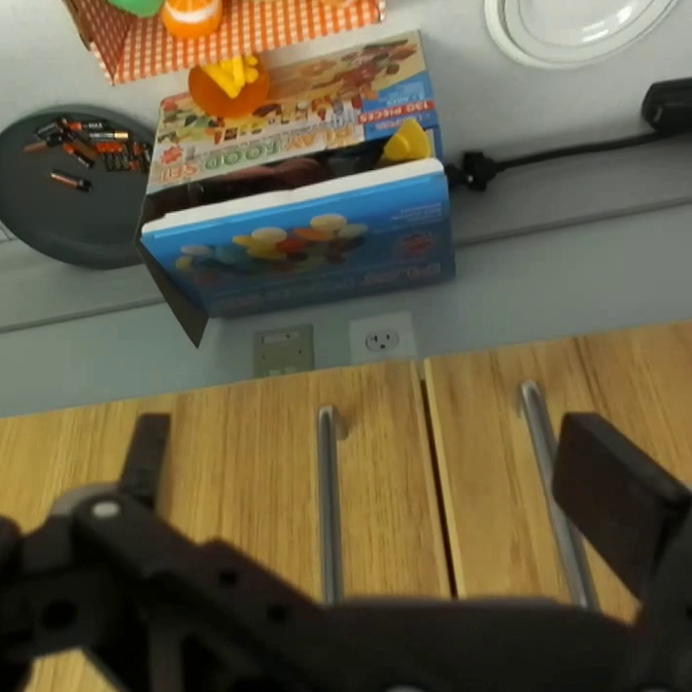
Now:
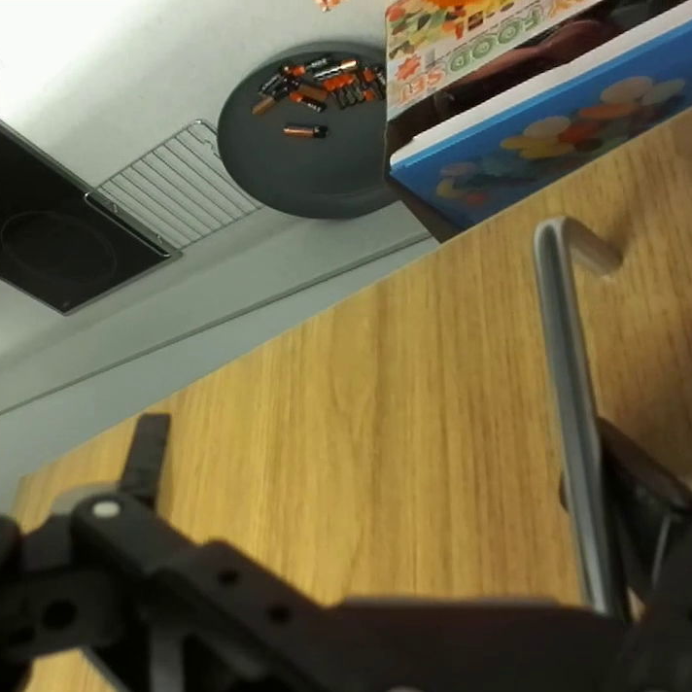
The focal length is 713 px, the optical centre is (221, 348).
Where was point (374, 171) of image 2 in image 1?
[126, 234]
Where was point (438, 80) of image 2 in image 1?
[194, 172]
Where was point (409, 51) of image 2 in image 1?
[174, 141]
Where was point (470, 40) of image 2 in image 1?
[224, 148]
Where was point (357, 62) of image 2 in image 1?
[128, 135]
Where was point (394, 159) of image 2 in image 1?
[145, 228]
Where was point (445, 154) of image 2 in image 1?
[189, 235]
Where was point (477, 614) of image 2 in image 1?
on the gripper
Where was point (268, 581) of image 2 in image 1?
on the gripper
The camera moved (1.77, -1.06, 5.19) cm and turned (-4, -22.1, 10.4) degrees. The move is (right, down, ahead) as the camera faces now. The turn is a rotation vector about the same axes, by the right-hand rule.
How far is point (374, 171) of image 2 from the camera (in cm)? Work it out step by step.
Same point in image 1: (126, 234)
Lens distortion: small
With the camera's turn undone = (126, 234) rotated by (4, 22.1, -10.4) degrees = (380, 173)
Disparity in x = 380 - 374 = 6 px, too small to triangulate
Depth by eye ≈ 86.1 cm
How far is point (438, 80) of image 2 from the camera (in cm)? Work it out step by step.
Same point in image 1: (194, 172)
Lens distortion: small
With the camera's turn undone = (194, 172) rotated by (4, 22.1, -10.4) degrees = (440, 89)
Disparity in y = 89 - 80 = 9 px, too small to triangulate
Depth by eye ≈ 59.4 cm
